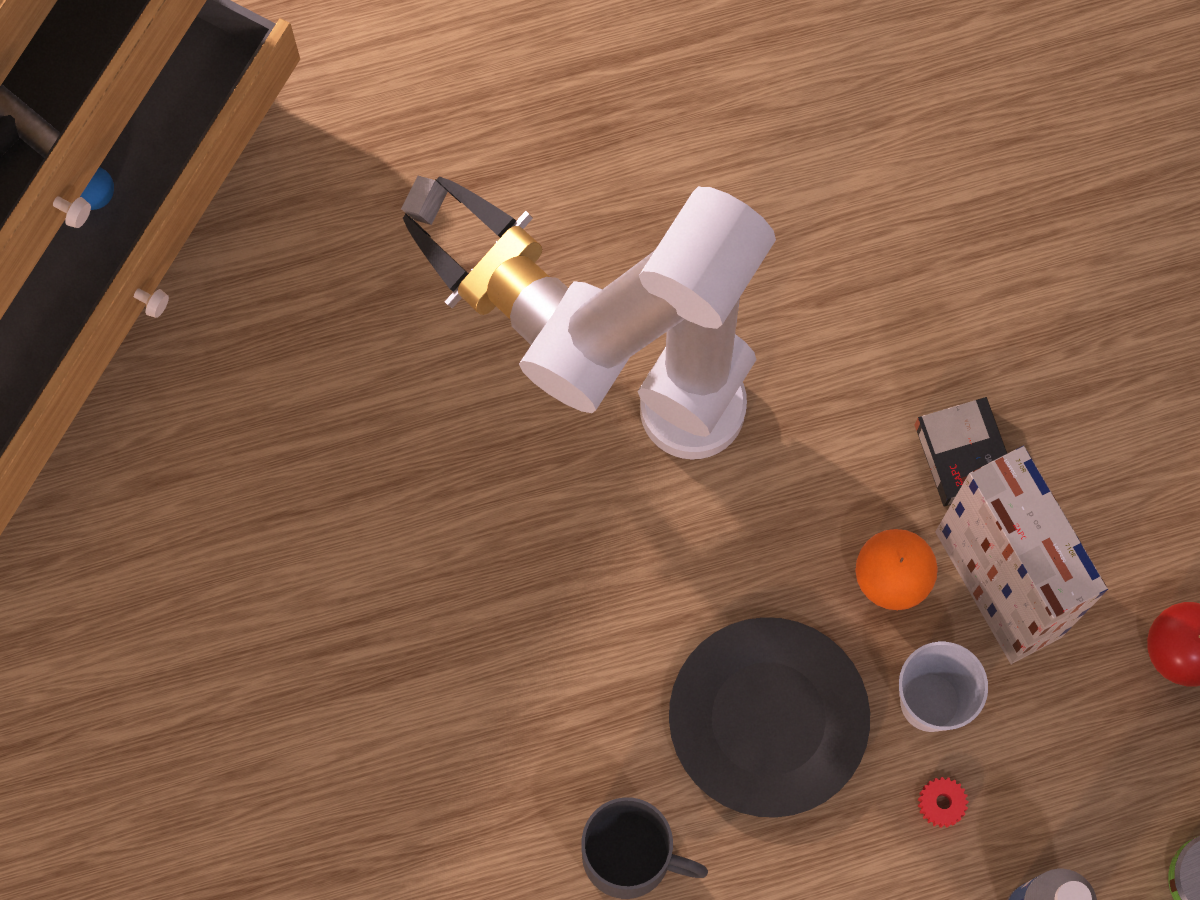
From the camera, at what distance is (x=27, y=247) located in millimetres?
2134

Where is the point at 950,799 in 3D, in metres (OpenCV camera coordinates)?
(0.333, 0.332, 2.321)

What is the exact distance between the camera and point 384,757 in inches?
92.12

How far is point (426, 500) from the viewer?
2.41 meters

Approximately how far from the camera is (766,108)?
8.263ft

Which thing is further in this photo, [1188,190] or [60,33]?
[1188,190]

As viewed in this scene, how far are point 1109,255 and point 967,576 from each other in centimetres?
37.6

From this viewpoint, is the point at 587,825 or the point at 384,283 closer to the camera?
the point at 587,825

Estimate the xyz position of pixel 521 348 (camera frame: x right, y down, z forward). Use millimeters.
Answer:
(-79, -102, 2449)

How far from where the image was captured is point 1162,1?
8.372ft

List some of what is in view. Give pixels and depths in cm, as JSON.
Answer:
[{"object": "gear", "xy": [952, 796], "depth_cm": 231.6}, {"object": "block", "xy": [424, 200], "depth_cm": 230.1}]

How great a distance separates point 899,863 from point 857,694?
164 millimetres

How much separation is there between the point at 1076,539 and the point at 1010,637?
0.602ft

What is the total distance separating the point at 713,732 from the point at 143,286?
2.265 feet

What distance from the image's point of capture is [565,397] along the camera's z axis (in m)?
2.17

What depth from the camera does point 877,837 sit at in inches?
91.38

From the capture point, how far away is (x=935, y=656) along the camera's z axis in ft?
7.57
